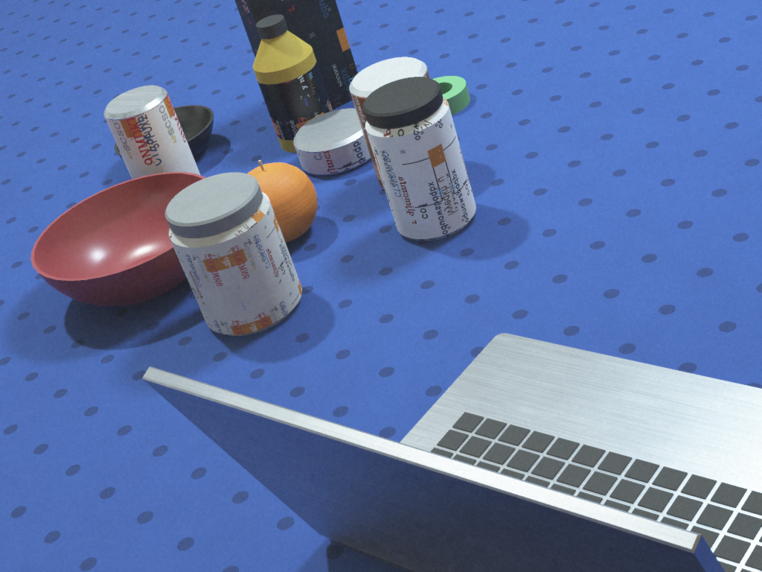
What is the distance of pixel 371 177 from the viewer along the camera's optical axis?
3.958ft

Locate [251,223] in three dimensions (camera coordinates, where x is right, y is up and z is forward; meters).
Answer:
(-0.104, 0.050, 0.984)

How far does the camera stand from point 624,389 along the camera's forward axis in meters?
0.83

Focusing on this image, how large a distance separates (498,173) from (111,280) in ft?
1.21

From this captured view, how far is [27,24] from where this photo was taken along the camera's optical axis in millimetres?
1969

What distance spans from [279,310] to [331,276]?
0.07m

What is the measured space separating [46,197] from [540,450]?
786mm

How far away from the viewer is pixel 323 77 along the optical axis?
1.34 m

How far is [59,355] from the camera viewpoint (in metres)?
1.09

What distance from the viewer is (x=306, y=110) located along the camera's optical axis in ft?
4.18

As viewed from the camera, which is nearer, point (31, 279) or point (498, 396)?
point (498, 396)

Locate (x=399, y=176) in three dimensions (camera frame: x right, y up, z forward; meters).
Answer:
(0.016, 0.092, 1.039)

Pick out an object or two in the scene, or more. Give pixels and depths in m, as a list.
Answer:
- can (332, 144): 1.212 m
- laptop (530, 434): 0.813 m

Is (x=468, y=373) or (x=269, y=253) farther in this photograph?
(x=269, y=253)

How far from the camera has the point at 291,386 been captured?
955mm

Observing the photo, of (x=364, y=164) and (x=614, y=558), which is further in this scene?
(x=364, y=164)

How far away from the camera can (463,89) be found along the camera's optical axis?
127.3 cm

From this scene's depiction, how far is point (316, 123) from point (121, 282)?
305 mm
